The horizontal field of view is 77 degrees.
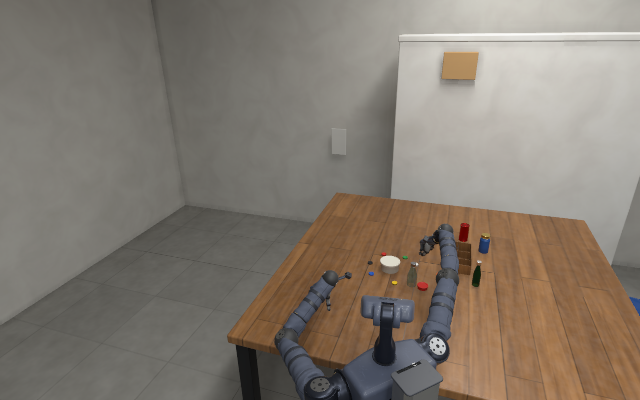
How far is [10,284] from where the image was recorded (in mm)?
3283

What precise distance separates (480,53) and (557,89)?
2.021 ft

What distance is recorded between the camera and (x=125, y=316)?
10.883 feet

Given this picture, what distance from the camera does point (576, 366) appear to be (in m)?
1.662

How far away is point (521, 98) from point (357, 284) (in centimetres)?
200.1

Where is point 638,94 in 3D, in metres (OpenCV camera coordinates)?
(2.229, -0.738, 2.811)

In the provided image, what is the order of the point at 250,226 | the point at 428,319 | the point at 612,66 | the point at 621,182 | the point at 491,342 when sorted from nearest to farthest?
the point at 428,319 → the point at 491,342 → the point at 612,66 → the point at 621,182 → the point at 250,226

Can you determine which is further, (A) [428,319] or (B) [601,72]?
(B) [601,72]

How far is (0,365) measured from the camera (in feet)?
9.375

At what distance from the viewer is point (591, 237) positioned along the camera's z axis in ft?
8.649

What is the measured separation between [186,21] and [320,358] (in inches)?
155.80

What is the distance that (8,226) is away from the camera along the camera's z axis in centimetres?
321.5

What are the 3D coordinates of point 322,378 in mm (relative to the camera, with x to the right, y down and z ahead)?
(8, 579, 1302)

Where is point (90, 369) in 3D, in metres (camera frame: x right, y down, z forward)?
(-1.605, 1.186, 2.810)

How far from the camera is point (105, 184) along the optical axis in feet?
13.372

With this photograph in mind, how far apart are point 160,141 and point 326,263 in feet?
10.609

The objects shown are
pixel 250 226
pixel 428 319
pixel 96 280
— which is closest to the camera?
pixel 428 319

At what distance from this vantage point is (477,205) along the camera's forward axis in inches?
137.13

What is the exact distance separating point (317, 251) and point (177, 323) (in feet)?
4.867

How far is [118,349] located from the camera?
9.774ft

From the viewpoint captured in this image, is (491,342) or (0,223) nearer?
(491,342)

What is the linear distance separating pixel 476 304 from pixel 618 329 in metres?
0.616

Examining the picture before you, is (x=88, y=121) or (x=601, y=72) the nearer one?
(x=601, y=72)
